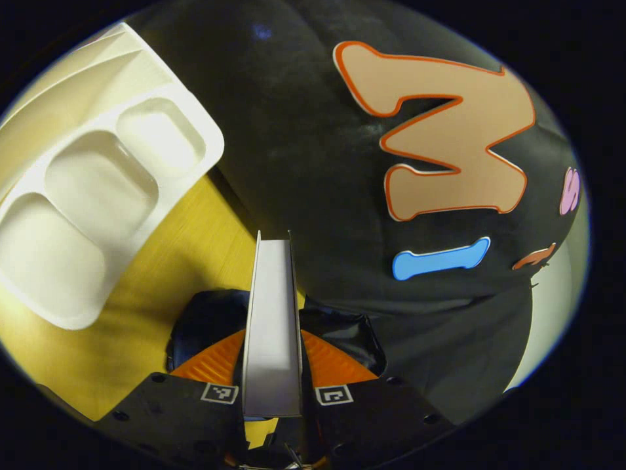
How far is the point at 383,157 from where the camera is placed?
26.9 centimetres

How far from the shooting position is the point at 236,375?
0.236ft

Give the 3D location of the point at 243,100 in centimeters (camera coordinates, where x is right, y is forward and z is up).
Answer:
(-8.2, 21.6, 20.7)

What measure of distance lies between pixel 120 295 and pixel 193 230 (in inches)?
7.08

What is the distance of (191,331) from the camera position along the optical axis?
22.9 cm

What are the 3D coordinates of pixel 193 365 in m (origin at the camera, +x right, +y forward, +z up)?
(-0.055, 0.071, -0.074)

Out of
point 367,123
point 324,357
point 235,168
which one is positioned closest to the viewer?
point 324,357

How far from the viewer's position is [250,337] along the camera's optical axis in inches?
3.76

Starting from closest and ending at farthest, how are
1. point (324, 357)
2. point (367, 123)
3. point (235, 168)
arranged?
point (324, 357) → point (367, 123) → point (235, 168)

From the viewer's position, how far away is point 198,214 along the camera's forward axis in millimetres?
333

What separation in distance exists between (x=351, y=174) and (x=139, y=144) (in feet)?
0.916

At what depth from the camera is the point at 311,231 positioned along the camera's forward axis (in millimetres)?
437

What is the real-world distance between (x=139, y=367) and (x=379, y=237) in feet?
1.646

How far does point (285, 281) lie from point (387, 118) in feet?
0.810

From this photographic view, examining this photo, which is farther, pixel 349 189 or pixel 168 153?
pixel 349 189

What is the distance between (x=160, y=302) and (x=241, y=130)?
0.312 m

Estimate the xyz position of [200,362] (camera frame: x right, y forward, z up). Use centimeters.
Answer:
(-5.4, 7.6, -7.4)

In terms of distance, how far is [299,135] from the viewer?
0.260 m

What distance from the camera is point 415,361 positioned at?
0.558 meters

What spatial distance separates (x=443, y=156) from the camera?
23.8 centimetres

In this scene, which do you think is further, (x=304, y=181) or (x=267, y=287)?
(x=304, y=181)

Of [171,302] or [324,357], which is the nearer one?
[324,357]

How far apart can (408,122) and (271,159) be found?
0.209 metres
